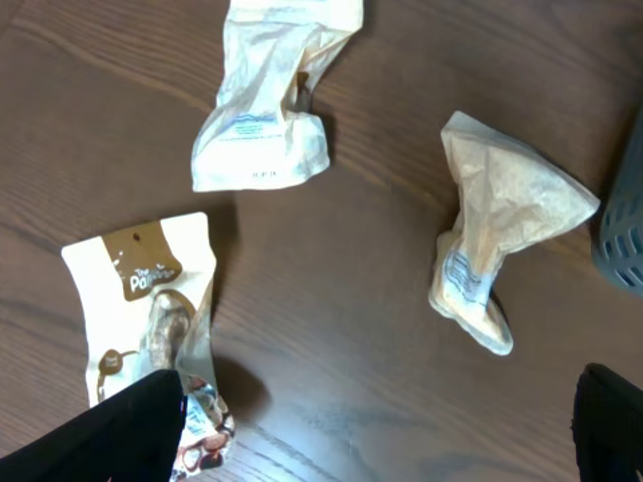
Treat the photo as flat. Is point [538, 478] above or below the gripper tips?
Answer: Below
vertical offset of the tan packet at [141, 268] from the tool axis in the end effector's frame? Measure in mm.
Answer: Down by 122 mm
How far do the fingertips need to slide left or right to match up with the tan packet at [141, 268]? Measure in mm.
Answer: Left by 190 mm
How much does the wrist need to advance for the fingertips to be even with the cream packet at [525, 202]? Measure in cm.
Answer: 28.2 cm
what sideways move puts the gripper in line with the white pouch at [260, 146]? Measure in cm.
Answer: Left by 7.9 cm
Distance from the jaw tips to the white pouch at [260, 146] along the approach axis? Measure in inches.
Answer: 12.0 in
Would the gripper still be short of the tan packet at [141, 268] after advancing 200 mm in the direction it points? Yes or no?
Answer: Yes
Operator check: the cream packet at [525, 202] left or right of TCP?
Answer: Right
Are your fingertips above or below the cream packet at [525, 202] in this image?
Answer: Below
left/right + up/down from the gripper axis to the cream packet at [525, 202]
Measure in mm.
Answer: Right by 151 mm and down by 63 mm
